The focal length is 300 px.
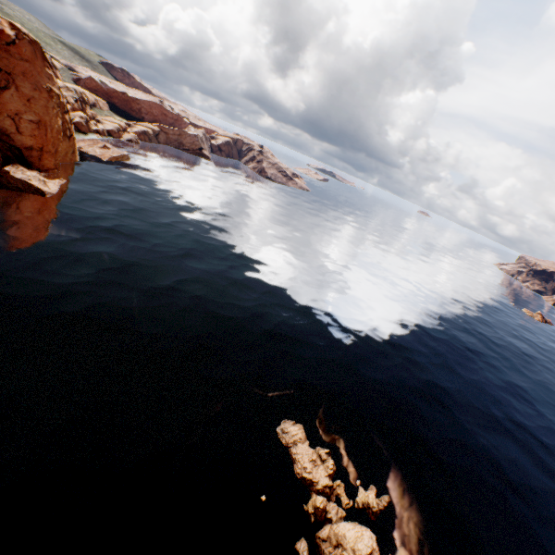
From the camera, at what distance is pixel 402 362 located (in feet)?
133

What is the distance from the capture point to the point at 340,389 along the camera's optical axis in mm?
31145

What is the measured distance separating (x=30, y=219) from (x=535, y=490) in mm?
63880

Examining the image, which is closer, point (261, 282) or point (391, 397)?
point (391, 397)

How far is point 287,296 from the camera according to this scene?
44.9 m

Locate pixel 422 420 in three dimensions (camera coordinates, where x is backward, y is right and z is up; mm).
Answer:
(-31589, 15762, -15559)

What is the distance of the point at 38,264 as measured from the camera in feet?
102

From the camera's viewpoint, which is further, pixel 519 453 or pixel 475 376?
pixel 475 376

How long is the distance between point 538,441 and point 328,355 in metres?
28.6

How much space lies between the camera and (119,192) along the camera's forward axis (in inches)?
2208

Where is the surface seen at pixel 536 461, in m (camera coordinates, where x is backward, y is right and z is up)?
(-32.65, 29.47, -20.85)

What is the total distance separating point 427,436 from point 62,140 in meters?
70.8

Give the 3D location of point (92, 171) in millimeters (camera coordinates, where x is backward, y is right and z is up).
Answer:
(-60266, -37009, 21108)

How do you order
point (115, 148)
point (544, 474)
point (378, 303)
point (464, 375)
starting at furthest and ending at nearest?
1. point (115, 148)
2. point (378, 303)
3. point (464, 375)
4. point (544, 474)

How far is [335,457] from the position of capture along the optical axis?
23847 mm

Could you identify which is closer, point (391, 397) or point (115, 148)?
point (391, 397)

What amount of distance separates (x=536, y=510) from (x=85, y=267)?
51122mm

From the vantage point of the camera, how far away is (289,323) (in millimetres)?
38603

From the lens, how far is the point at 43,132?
48.9 m

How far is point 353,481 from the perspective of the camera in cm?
2257

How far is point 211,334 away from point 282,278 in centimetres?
2077

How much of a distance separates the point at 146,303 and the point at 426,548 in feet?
104

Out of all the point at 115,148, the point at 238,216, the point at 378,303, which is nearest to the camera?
the point at 378,303
